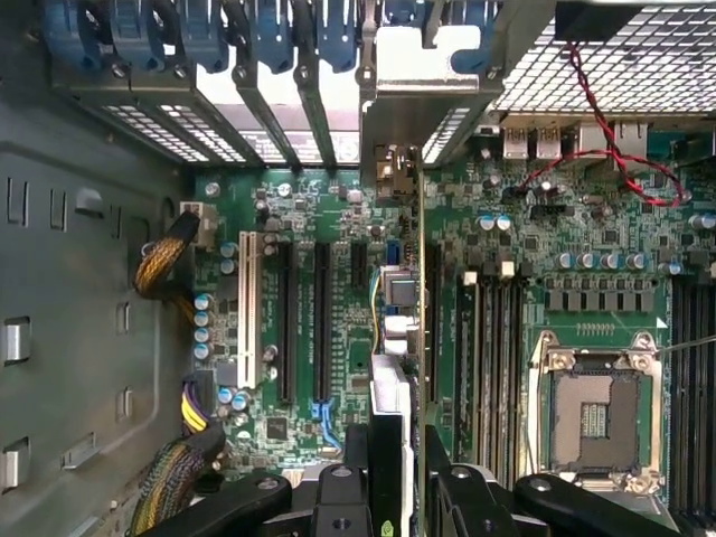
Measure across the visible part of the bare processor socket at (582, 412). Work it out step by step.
Physical size ~ 7.6 cm
Edges: (527, 412), (660, 412)
Size in pixels = 660 - 527 = 133 px
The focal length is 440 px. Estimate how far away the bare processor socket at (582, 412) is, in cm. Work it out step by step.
Distance from the camera = focal length * physical size / size in pixels = 440 * 7.6 / 133 = 25.1 cm
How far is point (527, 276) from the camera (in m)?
0.236
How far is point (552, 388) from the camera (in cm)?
25.0
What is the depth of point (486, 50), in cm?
13.1
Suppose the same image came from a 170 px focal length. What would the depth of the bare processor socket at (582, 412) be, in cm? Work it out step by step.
Distance from the camera = focal length * physical size / size in pixels = 170 * 7.6 / 133 = 9.7 cm
